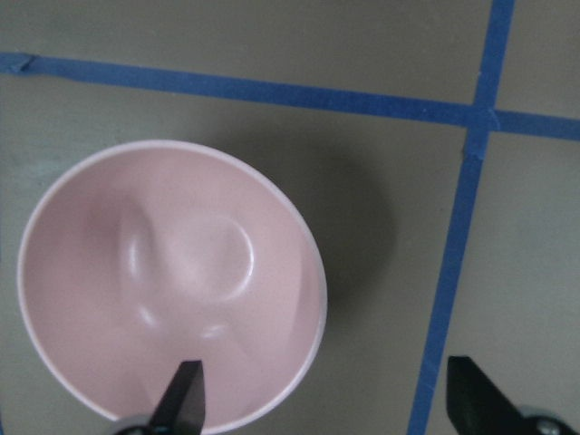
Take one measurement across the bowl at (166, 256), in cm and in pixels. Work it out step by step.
Physical span ≈ 11.9 cm
Edge pixels: (18, 261), (325, 307)
Apparent span = √((325 − 18)² + (307 − 261)²) = 310 px
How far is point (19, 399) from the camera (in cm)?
24.1
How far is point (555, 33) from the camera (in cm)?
18.7
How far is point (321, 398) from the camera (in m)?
0.230
